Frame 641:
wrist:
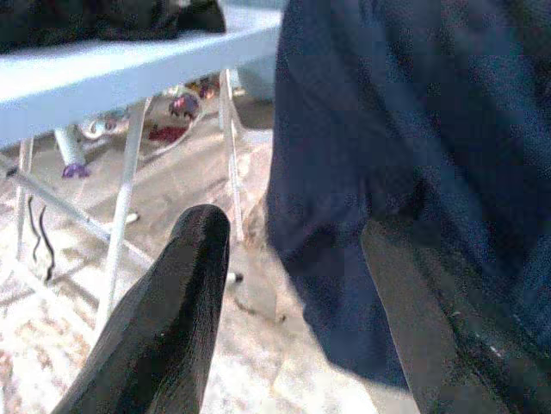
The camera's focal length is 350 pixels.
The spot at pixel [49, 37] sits 17 in from the camera.
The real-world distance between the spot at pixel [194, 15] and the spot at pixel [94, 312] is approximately 31 in.
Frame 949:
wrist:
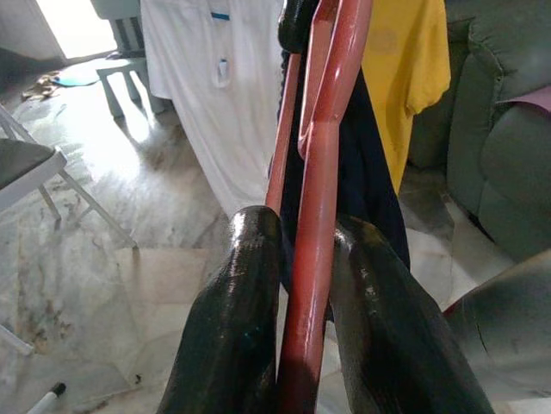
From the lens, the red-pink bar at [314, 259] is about 3 in away.
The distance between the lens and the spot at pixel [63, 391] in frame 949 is 33 in.
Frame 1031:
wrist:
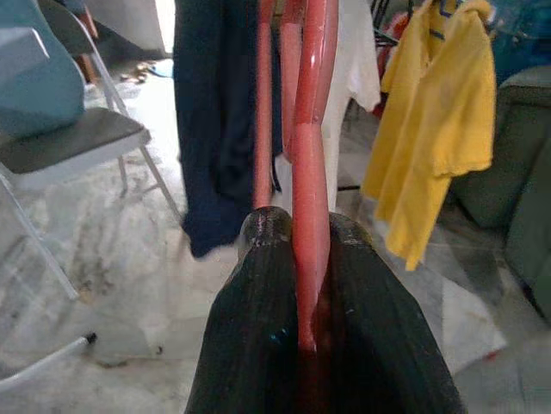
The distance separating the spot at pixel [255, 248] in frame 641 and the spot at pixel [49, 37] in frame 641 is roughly 32 in.
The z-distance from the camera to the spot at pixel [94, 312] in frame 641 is 36 in.
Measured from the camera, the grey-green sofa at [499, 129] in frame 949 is 32 in away.
